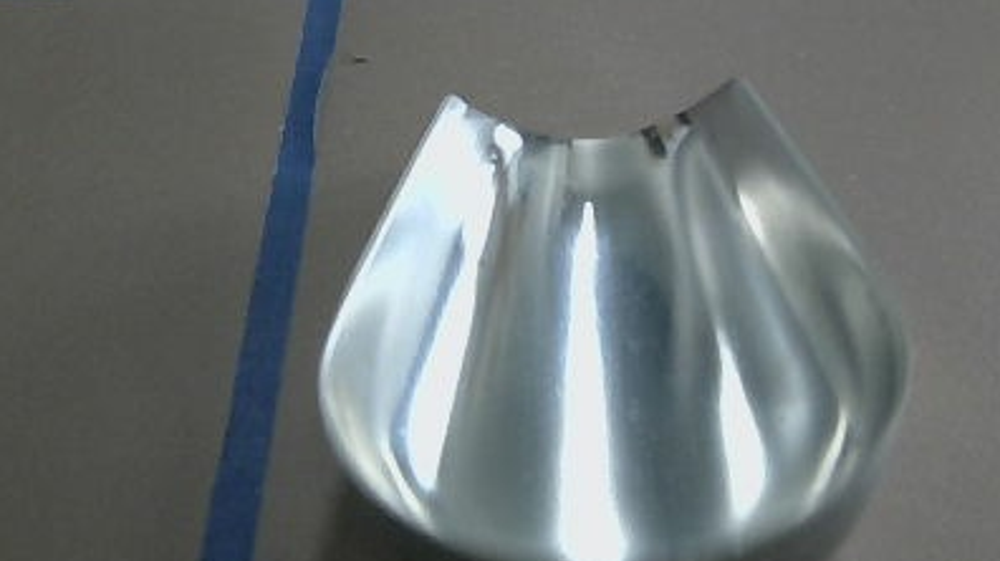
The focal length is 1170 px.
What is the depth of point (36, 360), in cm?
24.9
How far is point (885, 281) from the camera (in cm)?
25.5
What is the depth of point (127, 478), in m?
0.229
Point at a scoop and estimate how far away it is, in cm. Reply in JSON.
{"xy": [614, 372], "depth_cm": 22.3}
